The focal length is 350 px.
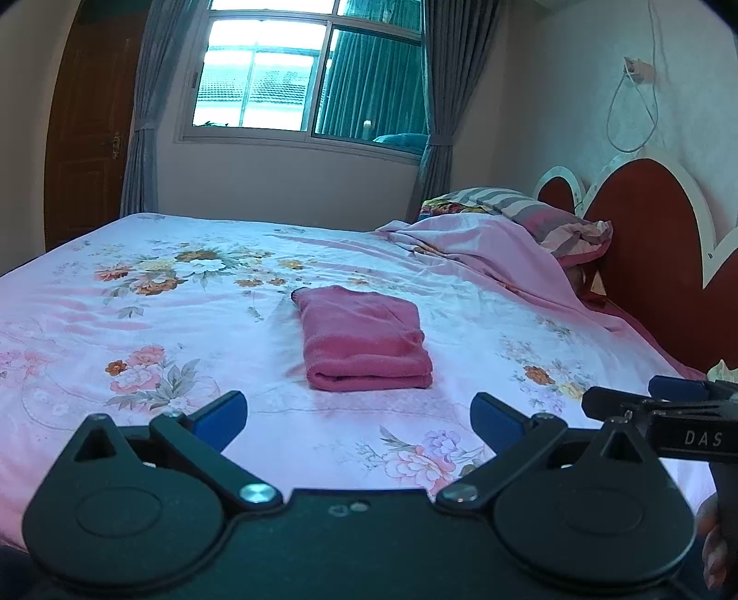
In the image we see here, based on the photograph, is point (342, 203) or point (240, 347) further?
point (342, 203)

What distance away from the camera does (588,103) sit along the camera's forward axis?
112.0 cm

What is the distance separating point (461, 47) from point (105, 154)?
247.2 centimetres

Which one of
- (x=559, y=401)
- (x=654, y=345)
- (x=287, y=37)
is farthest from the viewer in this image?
(x=287, y=37)

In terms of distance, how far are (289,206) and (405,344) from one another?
179.5 cm

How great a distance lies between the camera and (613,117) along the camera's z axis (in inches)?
38.66

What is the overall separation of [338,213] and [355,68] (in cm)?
106.6

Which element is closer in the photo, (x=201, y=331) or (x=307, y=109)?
(x=201, y=331)

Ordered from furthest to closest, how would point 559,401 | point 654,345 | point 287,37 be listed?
point 287,37
point 654,345
point 559,401

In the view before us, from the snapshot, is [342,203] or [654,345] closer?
[654,345]

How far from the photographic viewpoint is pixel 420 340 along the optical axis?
493mm

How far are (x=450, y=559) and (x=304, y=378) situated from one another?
0.410m

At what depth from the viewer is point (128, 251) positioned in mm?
811

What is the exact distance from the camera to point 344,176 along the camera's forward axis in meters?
2.044

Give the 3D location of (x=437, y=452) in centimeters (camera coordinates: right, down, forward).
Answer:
(8.5, 15.5, 35.0)

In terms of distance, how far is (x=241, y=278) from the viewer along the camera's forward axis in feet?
2.435

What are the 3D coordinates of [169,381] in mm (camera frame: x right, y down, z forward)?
(-238, 86, 374)

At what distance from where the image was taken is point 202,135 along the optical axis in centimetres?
180.6

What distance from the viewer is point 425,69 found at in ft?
5.781

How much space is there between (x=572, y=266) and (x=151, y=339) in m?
1.251

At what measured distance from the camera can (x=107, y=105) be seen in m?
1.498

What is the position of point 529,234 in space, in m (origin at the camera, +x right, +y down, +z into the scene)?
(0.560, -0.256, 1.017)

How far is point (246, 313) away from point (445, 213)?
0.923 metres
